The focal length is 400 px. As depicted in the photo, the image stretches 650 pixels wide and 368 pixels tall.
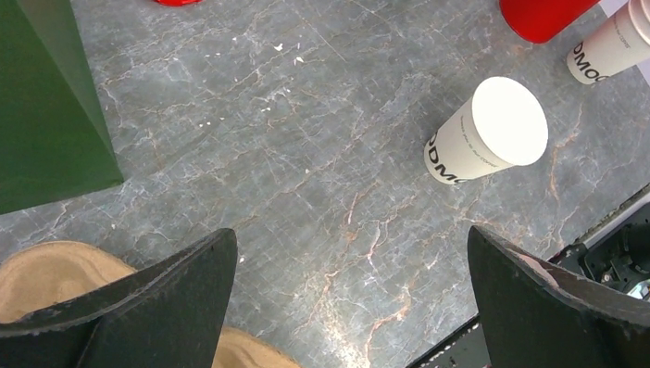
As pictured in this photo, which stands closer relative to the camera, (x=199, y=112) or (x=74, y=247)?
(x=74, y=247)

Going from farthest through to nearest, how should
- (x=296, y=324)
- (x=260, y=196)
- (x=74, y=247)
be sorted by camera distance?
(x=260, y=196), (x=296, y=324), (x=74, y=247)

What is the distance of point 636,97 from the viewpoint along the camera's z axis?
2.036 feet

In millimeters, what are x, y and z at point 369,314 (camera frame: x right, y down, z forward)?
(44, 125, 382)

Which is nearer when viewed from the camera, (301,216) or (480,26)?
(301,216)

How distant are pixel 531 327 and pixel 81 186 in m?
0.34

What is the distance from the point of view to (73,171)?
293 millimetres

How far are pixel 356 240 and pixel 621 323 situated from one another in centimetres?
34.2

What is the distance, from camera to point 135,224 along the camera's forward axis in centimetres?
34.5

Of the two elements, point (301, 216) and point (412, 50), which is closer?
point (301, 216)

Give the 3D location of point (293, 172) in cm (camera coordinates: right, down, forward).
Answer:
(-3.0, -1.1, 40.1)

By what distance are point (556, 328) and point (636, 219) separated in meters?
0.59

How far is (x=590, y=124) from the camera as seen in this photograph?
56.3cm

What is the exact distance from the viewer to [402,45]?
49.2cm

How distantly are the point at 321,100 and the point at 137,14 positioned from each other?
19.6 centimetres

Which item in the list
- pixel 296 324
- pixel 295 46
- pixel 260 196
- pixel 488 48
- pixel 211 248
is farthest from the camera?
pixel 488 48

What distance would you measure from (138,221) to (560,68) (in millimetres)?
599

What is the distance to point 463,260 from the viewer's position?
0.43 m

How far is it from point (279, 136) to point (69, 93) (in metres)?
0.21

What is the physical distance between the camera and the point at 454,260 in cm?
42.5

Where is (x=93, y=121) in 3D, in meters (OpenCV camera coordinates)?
(-0.136, -0.037, 0.246)

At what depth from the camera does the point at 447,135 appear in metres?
0.39

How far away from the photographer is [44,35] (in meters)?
0.18
